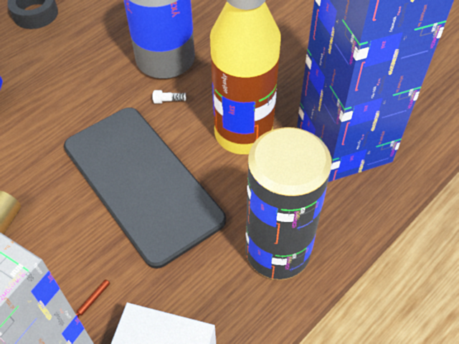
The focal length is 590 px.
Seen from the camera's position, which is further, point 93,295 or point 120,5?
point 120,5

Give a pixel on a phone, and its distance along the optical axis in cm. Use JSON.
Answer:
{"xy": [145, 187], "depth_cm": 51.0}

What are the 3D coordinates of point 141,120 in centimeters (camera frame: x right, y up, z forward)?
(-8.3, 4.9, 55.3)

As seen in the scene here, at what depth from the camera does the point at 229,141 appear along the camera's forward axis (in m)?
0.530

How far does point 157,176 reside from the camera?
1.694ft

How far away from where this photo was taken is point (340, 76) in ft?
1.406

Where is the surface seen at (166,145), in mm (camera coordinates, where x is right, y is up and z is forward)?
(-57, 25, 537)

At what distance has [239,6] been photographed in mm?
416

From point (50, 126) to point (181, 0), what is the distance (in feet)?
0.567

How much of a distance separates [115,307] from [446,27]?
0.452 m

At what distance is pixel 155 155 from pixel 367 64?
0.213 meters

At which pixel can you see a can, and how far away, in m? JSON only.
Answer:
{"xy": [285, 200], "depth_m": 0.366}

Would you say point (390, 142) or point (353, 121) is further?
point (390, 142)

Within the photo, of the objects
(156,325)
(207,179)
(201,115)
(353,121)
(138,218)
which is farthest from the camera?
(201,115)

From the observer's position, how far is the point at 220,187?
51.9cm

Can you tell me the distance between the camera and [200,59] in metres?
0.609

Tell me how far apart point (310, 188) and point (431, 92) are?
0.280 meters

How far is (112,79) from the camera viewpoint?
1.948 ft

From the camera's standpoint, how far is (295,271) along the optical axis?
45.8 centimetres
